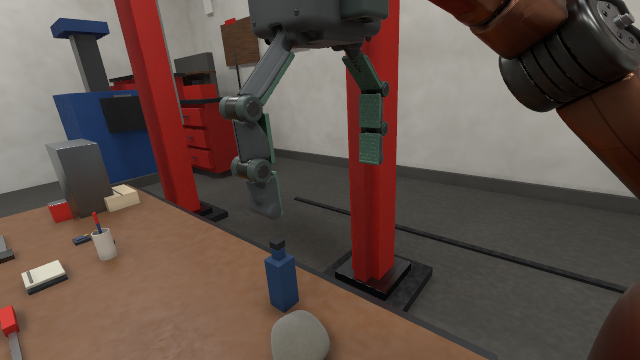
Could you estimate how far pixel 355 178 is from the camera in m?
1.89

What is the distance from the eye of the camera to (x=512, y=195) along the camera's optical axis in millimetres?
3755

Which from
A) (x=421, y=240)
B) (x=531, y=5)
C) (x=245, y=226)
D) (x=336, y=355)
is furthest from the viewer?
(x=245, y=226)

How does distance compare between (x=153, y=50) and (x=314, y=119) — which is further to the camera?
(x=314, y=119)

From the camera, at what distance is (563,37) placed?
295 mm

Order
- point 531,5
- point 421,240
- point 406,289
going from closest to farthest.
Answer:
point 531,5 < point 406,289 < point 421,240

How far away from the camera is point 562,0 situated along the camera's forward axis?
0.29 meters

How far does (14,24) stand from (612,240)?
9144mm

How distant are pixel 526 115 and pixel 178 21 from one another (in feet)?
25.40

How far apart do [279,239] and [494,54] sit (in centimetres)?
385.0

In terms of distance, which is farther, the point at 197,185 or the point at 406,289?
the point at 197,185

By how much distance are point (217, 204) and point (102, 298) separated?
3.13m

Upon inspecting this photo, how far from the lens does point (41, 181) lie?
224.34 inches

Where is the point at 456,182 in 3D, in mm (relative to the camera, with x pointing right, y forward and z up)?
(1991, 4179, -36)

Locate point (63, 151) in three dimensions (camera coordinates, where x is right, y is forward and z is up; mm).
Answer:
(-1491, 1666, 166)

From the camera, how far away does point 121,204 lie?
1892 millimetres

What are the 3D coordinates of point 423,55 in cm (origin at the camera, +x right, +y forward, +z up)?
(145.4, 402.5, 174.9)

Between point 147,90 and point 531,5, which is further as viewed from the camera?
point 147,90

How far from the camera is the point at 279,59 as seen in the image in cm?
18.7

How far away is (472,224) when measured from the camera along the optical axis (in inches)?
122.44

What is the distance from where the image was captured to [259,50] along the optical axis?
6.08 metres

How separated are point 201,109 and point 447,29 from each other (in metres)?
3.91

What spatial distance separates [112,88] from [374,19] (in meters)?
7.02
